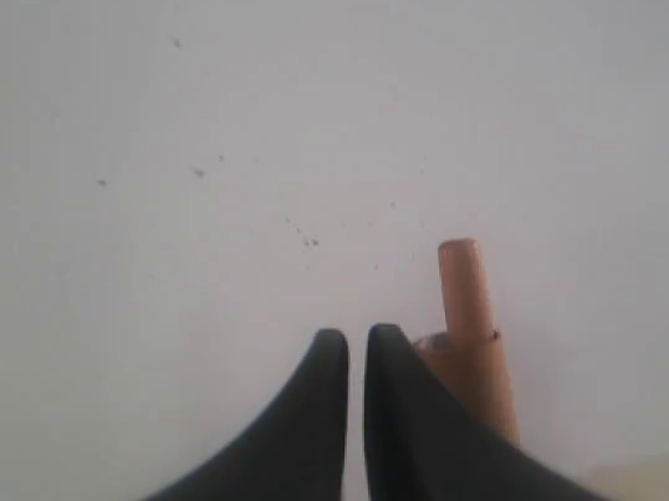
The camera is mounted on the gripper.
the tube at pixel (484,379) z distance from camera:
0.314 m.
deeper object, the point at (571,97) vs the point at (413,476):
The point at (571,97).
line length the point at (657,390) to the point at (271,364):
0.438 m.
distance the point at (649,117) to the tube at pixel (484,379):
0.501 m.
the point at (573,337) camera distance:
0.678 m.
the point at (657,390) camera range:
0.696 m.
distance between the point at (573,337) and the point at (413,476):
0.668 m.
